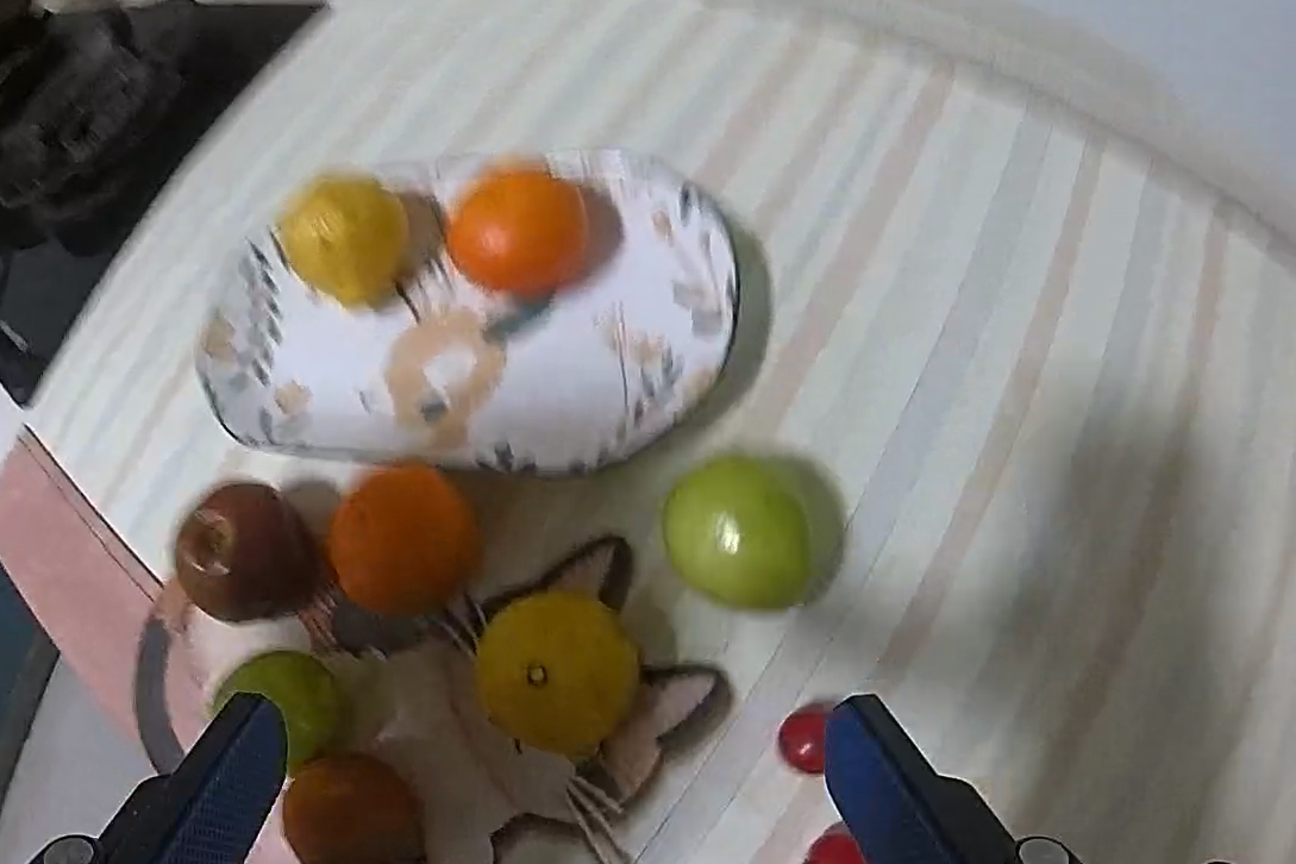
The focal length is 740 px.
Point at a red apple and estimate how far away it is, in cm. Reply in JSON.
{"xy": [243, 552], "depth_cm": 29.1}
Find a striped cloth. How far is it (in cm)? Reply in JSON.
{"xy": [1034, 407], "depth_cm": 26.5}
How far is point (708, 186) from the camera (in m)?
0.335
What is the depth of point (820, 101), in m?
0.332
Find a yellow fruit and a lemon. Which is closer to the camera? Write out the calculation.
Yellow fruit: at (555, 671), depth ≈ 24.0 cm
Lemon: at (344, 240), depth ≈ 31.2 cm
Compare the depths: 24.0 < 31.2
Closer to the camera: yellow fruit
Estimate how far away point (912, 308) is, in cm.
29.1
